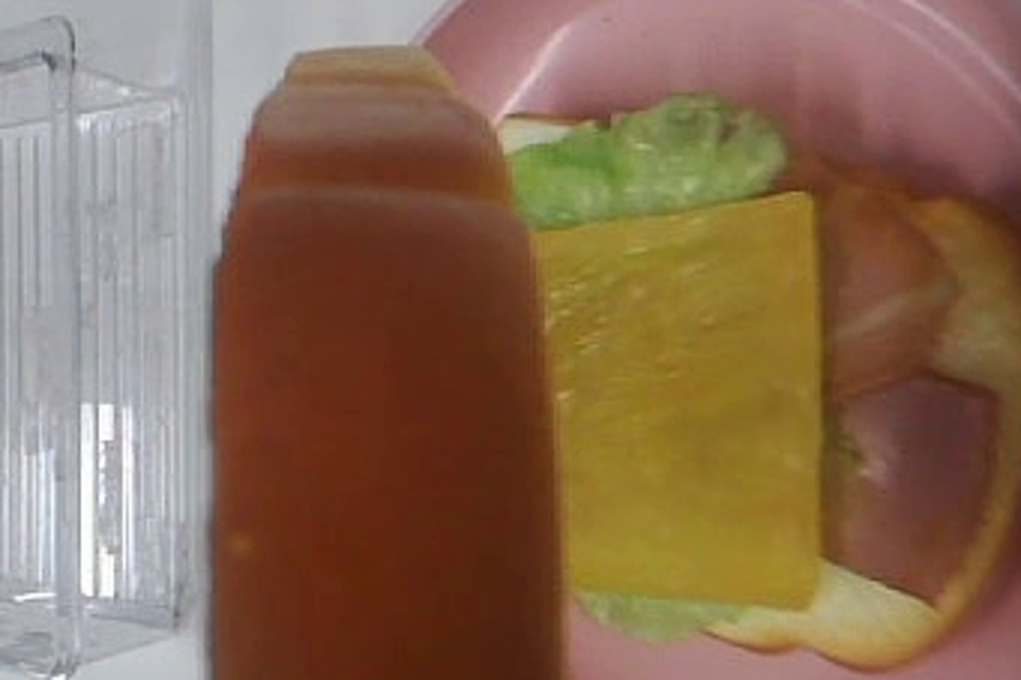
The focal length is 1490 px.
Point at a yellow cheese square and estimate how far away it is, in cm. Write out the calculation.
Location: (681, 316)
Endpoints: (674, 217), (708, 599)
Size in the image = sqrt((708 - 674)^2 + (599 - 217)^2) = 384 px
Physical size: about 8.2 cm
Distance = focal length * physical size / size in the image = 1490 * 8.2 / 384 = 31.8 cm
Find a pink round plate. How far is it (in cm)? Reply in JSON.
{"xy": [794, 1], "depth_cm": 32.8}
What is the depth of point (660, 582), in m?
0.323
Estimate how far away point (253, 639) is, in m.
0.079
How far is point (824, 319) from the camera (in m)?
0.299
